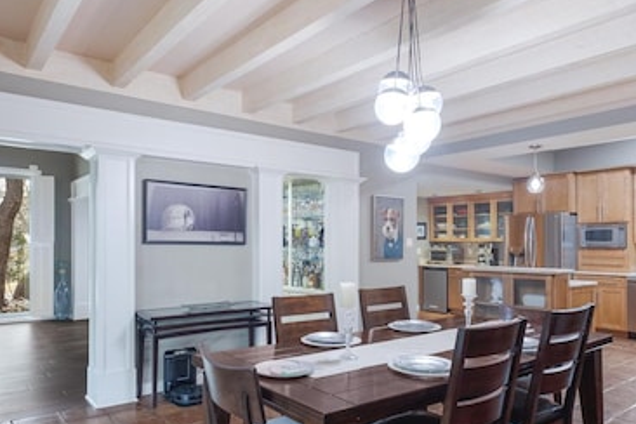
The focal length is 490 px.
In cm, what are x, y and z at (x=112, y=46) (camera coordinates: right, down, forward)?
(-143, -113, 344)

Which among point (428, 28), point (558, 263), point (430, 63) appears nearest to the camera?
point (428, 28)

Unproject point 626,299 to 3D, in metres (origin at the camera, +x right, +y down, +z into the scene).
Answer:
(3.85, 1.12, 6.18)

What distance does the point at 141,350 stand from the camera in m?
3.69

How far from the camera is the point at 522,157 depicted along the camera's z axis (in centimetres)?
669

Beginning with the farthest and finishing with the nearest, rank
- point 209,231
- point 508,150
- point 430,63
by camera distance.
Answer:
point 508,150
point 209,231
point 430,63

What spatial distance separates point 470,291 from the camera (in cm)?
274

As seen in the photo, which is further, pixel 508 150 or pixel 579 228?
pixel 579 228

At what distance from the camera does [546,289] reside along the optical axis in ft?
18.6

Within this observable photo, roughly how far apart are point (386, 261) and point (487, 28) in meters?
3.01

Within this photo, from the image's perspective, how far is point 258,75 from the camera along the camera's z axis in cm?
396

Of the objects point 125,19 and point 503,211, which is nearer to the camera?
point 125,19

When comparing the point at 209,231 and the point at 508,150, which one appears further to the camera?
the point at 508,150

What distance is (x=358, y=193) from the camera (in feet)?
17.5

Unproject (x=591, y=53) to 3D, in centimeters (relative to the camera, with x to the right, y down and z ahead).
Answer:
(169, -97, 316)

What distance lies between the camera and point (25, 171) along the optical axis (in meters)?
7.35

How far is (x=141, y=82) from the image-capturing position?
3.85m

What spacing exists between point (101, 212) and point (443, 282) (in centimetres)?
548

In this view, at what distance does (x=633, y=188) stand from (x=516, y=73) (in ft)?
13.2

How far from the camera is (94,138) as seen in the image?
3620 mm

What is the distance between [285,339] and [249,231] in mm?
1901

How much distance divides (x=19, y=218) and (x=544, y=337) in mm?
8660

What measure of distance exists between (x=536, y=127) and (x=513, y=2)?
9.22ft
